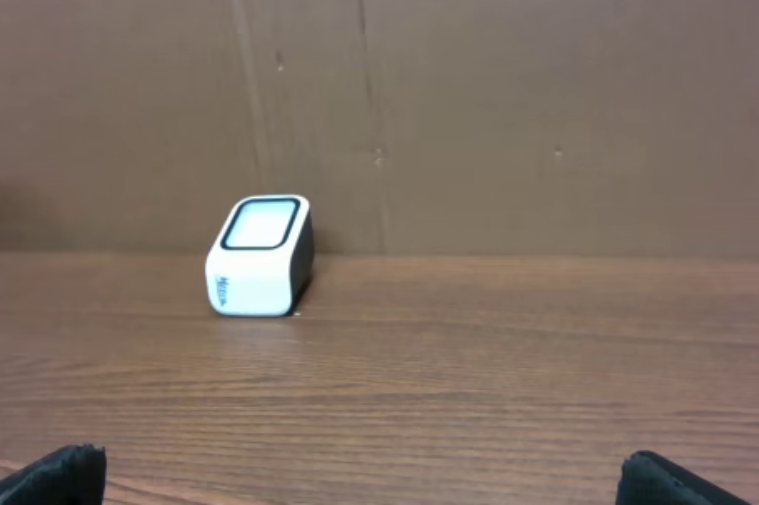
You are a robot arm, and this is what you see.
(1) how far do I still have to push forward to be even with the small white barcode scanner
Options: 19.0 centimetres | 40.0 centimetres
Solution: 40.0 centimetres
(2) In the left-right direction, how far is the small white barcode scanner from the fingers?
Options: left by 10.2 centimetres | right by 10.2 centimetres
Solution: left by 10.2 centimetres
